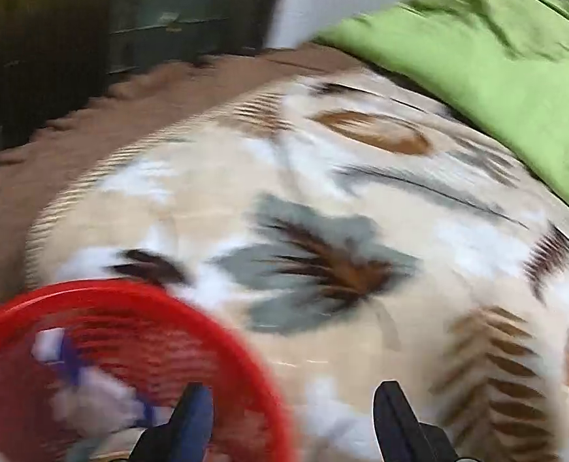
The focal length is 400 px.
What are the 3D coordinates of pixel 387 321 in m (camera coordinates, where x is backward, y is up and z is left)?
(-0.264, -0.061, -0.070)

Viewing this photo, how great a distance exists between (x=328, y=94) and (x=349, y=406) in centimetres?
44.8

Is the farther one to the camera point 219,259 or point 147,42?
point 147,42

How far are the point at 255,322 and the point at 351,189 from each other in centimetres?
17.5

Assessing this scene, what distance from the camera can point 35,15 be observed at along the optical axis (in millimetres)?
506

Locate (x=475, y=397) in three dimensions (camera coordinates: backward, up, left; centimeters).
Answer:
(-23.5, -11.0, -13.1)

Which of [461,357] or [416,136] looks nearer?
[461,357]

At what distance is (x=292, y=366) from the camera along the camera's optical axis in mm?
235

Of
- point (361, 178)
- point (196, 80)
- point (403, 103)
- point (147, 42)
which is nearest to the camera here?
point (361, 178)

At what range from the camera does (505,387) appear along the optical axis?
24.2 cm

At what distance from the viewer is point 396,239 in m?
0.332

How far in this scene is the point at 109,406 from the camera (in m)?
0.233

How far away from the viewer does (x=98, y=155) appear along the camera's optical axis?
33.9 cm

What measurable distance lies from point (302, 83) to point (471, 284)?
386mm

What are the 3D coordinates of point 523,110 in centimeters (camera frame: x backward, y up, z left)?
(-61.4, 23.4, -42.6)

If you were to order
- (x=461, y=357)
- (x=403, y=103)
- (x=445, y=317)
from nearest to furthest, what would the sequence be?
1. (x=461, y=357)
2. (x=445, y=317)
3. (x=403, y=103)

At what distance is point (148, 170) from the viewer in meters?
0.330

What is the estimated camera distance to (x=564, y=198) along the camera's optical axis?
596 millimetres

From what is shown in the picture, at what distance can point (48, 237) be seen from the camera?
28.9 centimetres

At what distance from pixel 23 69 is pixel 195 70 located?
33.4 centimetres

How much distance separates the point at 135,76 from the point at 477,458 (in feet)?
1.700

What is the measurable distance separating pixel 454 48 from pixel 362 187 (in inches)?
18.85

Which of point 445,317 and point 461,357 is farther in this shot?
point 445,317
